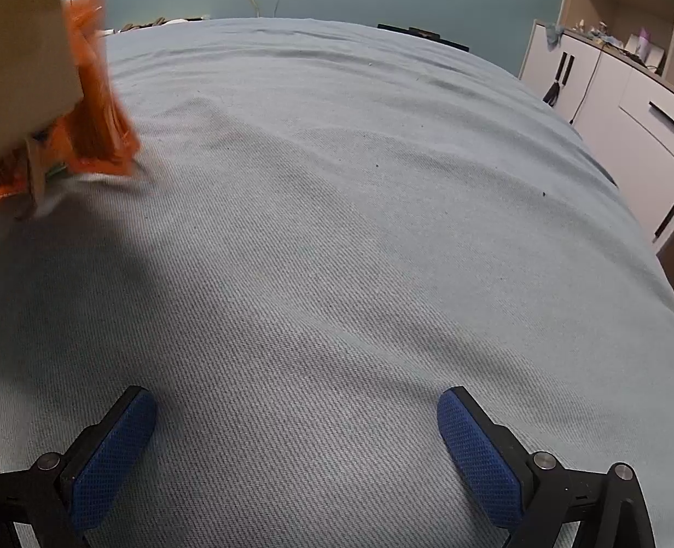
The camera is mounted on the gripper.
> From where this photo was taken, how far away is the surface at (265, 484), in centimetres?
It's roughly 8.4 centimetres from the lens.
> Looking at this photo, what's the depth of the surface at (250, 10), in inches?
The depth is 50.0 inches.
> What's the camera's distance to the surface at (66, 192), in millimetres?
Looks like 156 millimetres.
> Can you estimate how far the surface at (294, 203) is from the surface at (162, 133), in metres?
~0.126 metres
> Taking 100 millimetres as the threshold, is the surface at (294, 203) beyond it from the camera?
Yes.
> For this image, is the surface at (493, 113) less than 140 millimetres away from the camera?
No.
